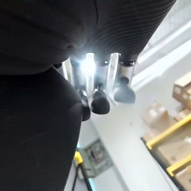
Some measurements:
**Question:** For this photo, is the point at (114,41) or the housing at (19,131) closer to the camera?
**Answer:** the housing at (19,131)

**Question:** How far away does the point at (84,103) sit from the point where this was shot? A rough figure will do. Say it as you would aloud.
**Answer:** four inches

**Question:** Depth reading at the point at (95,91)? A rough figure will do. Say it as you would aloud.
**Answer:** five inches

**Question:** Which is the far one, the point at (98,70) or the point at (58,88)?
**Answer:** the point at (98,70)

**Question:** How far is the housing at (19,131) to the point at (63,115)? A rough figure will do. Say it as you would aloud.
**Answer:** one inch

